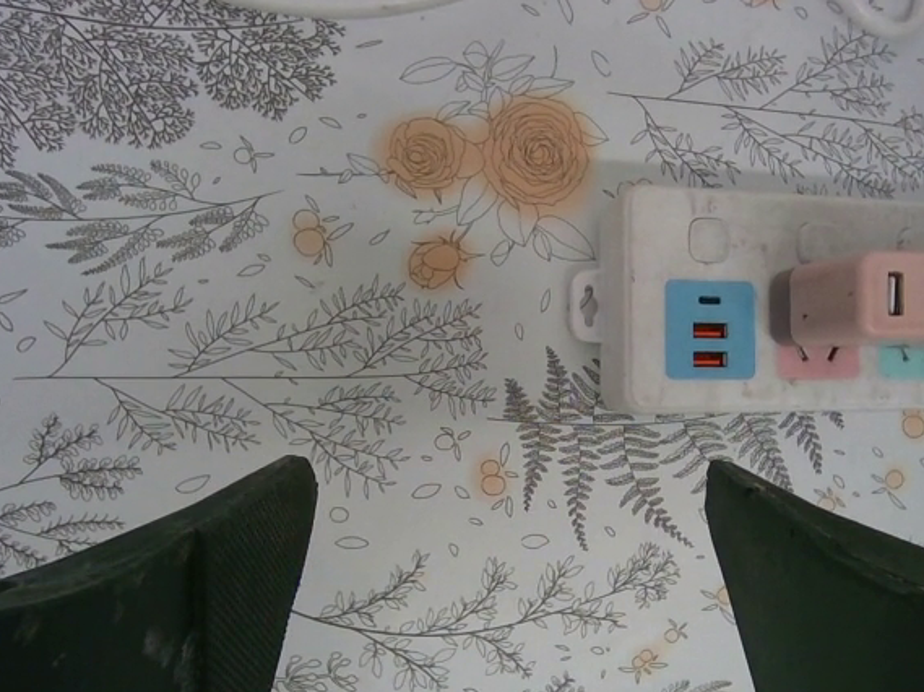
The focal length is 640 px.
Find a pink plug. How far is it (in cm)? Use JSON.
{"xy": [877, 296], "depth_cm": 17.9}
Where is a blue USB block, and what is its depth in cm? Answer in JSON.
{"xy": [708, 315], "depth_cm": 21.9}
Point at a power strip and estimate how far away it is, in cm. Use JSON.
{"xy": [682, 252], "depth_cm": 21.7}
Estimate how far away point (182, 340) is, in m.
0.217
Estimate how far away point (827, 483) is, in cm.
26.3
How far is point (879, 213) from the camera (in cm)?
23.1
